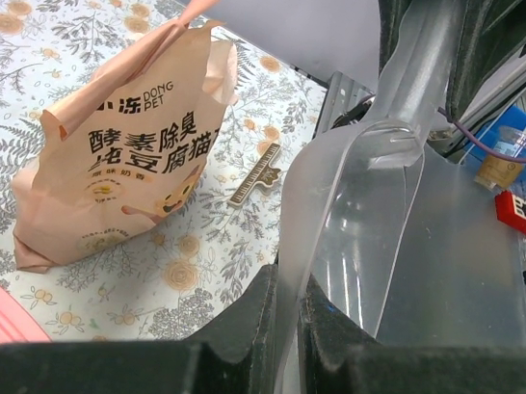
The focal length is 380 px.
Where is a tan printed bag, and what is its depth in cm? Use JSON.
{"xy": [121, 162], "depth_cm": 31.9}
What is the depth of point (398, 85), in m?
0.156
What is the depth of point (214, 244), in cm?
49.9
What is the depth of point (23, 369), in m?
0.032
